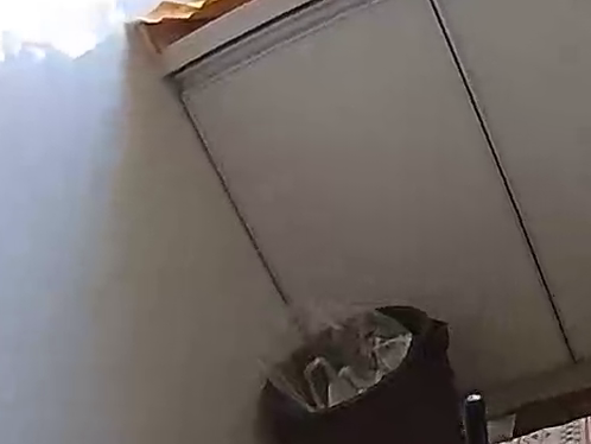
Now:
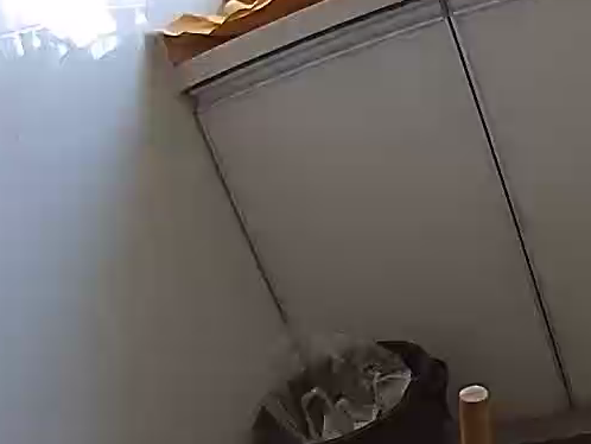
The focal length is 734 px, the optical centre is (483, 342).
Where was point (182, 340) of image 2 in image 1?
[182, 318]
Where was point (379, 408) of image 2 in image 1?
[382, 372]
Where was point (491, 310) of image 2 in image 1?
[486, 268]
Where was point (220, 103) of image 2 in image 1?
[204, 85]
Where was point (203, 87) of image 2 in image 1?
[187, 70]
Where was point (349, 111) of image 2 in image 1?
[332, 82]
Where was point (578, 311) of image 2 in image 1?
[572, 263]
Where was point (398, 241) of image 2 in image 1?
[389, 207]
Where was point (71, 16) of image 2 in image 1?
[52, 8]
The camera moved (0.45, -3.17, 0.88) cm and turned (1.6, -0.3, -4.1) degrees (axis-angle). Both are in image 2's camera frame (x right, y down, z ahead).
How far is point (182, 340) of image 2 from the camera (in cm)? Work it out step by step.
Same point in image 1: (182, 318)
Lens distortion: too large to triangulate
Estimated depth ≈ 87.7 cm
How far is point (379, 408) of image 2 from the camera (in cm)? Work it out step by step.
Same point in image 1: (382, 372)
Lens distortion: small
Without the rotation = (382, 372) rotated by (-1.6, 0.3, 4.1) degrees = (383, 385)
Disparity in y = 385 - 408 = -23 px
Pixels from centre = 385 - 342 = 43 px
Depth = (focal length × move down - pixels from centre × move ahead) / disparity = (734 × (-3.17) - 43 × 0.88) / (-23) = (-2326.78 - 37.84) / (-23) = -2364.62 / (-23) = 102.8 cm
